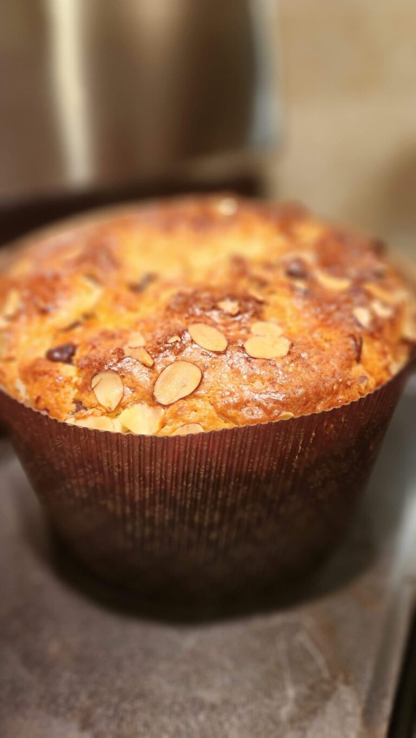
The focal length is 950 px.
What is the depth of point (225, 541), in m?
0.376
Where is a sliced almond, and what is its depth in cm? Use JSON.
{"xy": [98, 423], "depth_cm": 34.8}
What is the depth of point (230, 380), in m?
0.350
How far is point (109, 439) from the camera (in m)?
0.339
